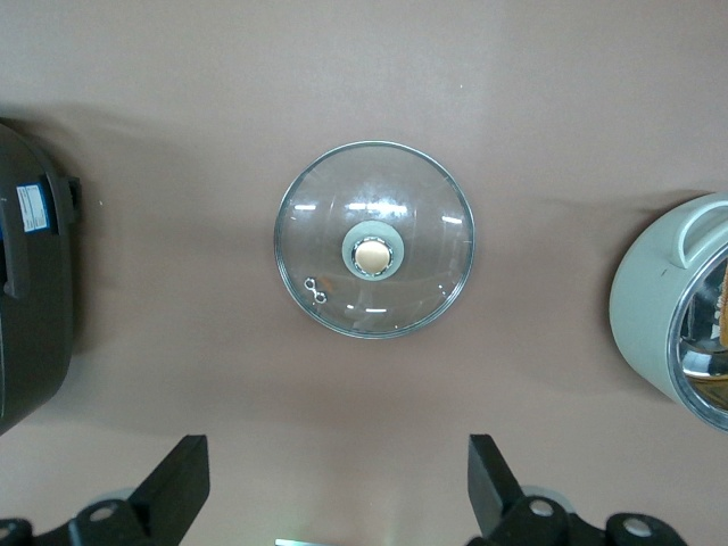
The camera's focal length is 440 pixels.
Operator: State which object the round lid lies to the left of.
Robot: The round lid is to the left of the pale green pot.
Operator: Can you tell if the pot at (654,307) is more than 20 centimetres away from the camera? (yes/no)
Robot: yes
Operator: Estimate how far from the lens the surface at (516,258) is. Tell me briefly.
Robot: About 53.5 centimetres.
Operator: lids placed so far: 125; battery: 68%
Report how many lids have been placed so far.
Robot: So far, 125 lids have been placed.
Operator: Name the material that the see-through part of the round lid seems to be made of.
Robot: Clear glass
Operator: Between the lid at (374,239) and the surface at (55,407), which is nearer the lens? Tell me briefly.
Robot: The lid at (374,239) is the nearer one.
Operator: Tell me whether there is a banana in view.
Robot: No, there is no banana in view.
